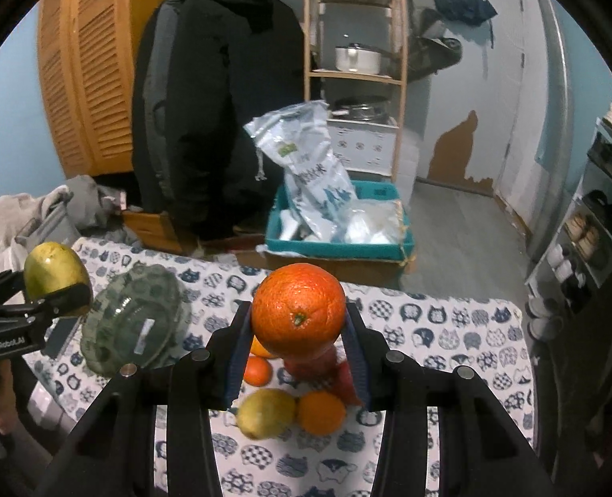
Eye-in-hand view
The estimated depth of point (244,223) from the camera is 97.7 centimetres.
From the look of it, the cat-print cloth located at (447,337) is 35.1 centimetres from the camera.
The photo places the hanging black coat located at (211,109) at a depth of 50.1 centimetres.
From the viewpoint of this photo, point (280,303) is 9.4 centimetres away.
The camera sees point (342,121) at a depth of 64.1 centimetres.
